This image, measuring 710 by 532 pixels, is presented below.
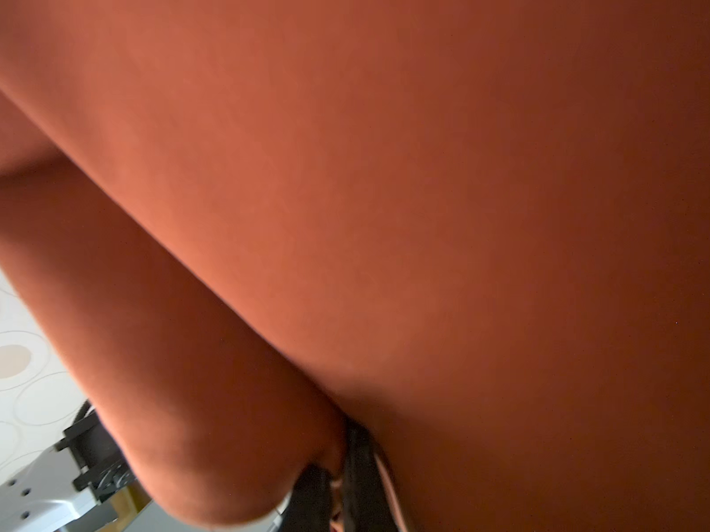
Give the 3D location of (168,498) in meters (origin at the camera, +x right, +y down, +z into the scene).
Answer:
(-0.054, 0.063, 0.083)

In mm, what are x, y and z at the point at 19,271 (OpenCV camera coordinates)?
(-76, 1, 62)

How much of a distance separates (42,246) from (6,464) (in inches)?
31.84

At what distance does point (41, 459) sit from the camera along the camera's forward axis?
28.8 centimetres

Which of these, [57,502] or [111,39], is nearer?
[111,39]

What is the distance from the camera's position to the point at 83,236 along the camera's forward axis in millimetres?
62

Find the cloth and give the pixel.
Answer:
(374, 184)

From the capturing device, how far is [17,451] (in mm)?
519

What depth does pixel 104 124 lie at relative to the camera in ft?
0.164

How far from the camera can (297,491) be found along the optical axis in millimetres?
65

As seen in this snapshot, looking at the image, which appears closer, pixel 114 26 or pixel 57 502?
pixel 114 26

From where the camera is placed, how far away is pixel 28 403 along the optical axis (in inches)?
19.97

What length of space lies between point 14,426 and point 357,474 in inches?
31.02

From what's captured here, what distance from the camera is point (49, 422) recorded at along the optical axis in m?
0.542

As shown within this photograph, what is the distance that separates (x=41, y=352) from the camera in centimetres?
50.1

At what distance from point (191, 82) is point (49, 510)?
1.404ft

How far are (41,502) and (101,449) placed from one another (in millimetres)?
54
